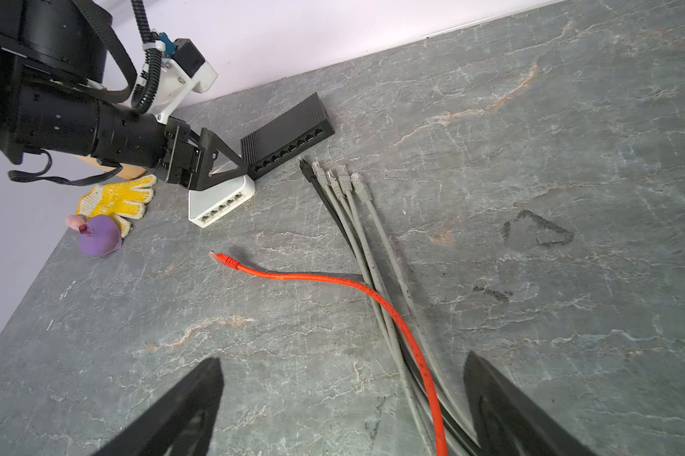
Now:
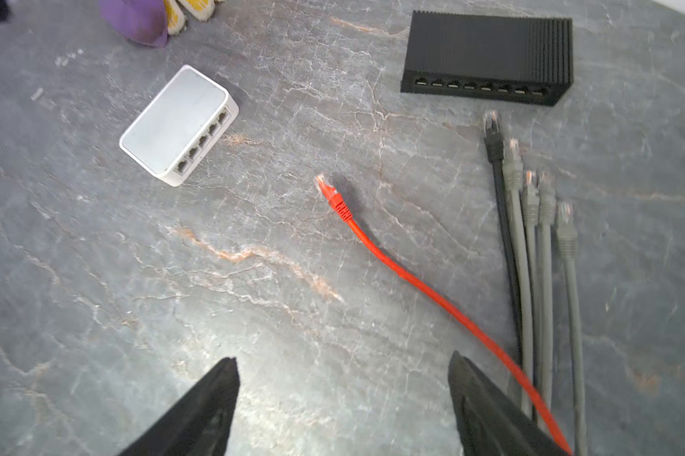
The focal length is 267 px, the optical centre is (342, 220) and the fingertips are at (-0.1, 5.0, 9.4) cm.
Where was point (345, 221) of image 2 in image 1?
[238, 269]
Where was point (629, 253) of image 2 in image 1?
[404, 175]
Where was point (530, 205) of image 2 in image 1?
[334, 188]
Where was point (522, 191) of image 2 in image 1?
[329, 184]
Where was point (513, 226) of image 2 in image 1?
[333, 206]
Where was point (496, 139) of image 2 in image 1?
[307, 168]
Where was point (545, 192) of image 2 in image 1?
[340, 176]
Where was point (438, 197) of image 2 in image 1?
[290, 220]
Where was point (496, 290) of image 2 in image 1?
[340, 247]
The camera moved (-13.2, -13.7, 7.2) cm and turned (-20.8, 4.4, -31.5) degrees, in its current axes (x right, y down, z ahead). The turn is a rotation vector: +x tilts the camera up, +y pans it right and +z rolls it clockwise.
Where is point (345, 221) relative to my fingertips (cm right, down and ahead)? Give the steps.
Same point in image 1: (238, 269)
Lens distortion: small
Corrected for the turn = (238, 269) rotated by (20.8, -4.4, 31.5) degrees = (226, 103)
Parallax in x = 226 − 345 = -119 px
Pixels from centre = 226 − 342 = -116 px
Depth = (focal length × move right − pixels from centre × move ahead) ÷ parallax = (267 × (-13.2) − (-116) × 7.2) ÷ (-119) = (-3524.4 − (-835.2)) ÷ (-119) = -2689.2 ÷ (-119) = 22.6 cm
Right of the camera = (x − centre x) × depth ÷ focal length = (345 − 342) × 22.6 ÷ 267 = 0.3 cm
Down from the camera = (y − centre y) × depth ÷ focal length = (221 − 220) × 22.6 ÷ 267 = 0.1 cm
Offset = (right, down, depth) − fingertips = (0.3, 0.1, 22.6) − (-0.1, 5.0, 9.4) = (0.4, -4.9, 13.2) cm
Between the fingers? no
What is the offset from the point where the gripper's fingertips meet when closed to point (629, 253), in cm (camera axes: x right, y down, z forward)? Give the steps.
Same point in image 1: (404, 175)
Lens distortion: small
Corrected for the turn = (404, 175) rotated by (20.8, -4.4, 31.5) degrees = (432, 111)
Parallax in x = 432 − 629 = -197 px
Pixels from centre = 432 − 342 = 90 px
Depth = (focal length × move right − pixels from centre × move ahead) ÷ parallax = (267 × (-13.2) − 90 × 7.2) ÷ (-197) = (-3524.4 − 648) ÷ (-197) = -4172.4 ÷ (-197) = 21.2 cm
Right of the camera = (x − centre x) × depth ÷ focal length = (629 − 342) × 21.2 ÷ 267 = 22.8 cm
Down from the camera = (y − centre y) × depth ÷ focal length = (253 − 220) × 21.2 ÷ 267 = 2.6 cm
Offset = (right, down, depth) − fingertips = (22.8, 2.6, 21.2) − (-0.1, 5.0, 9.4) = (22.9, -2.4, 11.8) cm
Between the fingers? no
